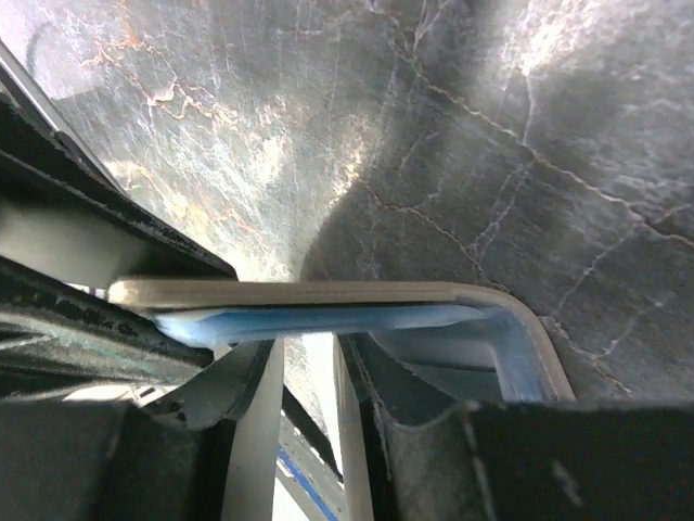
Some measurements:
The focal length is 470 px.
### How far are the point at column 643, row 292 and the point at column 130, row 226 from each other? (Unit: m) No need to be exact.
0.10 metres

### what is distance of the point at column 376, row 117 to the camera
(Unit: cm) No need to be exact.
11 centimetres

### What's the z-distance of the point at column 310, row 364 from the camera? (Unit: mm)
208 millimetres

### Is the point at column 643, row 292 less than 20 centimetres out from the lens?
yes

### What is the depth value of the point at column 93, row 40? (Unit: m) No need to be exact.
0.22 metres

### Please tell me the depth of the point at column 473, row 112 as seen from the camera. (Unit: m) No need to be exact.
0.09 metres

